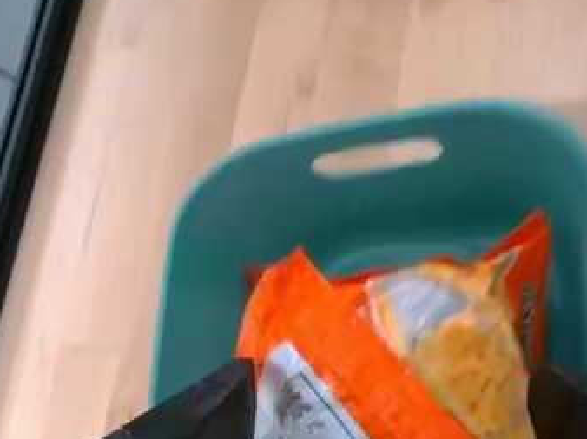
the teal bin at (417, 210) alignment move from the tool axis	Right 1.8 centimeters, up 1.0 centimeters.
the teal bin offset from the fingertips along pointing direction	12.5 centimeters.
